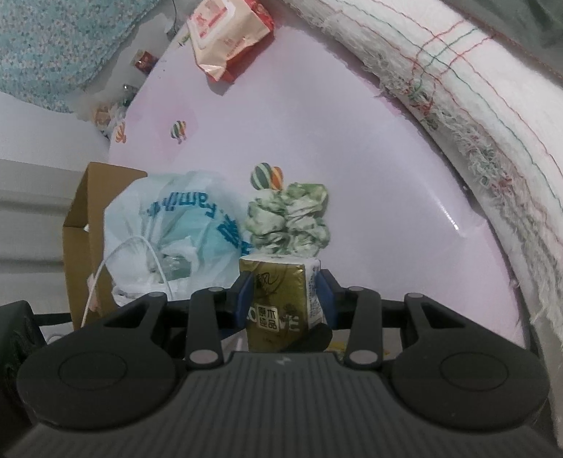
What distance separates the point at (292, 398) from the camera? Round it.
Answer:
About 0.05 metres
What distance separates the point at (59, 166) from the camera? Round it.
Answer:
About 1.24 metres
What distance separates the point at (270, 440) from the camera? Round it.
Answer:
About 0.04 metres
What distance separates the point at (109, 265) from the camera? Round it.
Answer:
About 0.26 metres
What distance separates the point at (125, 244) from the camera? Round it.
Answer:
About 0.26 metres
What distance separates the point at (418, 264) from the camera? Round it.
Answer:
About 0.18 metres
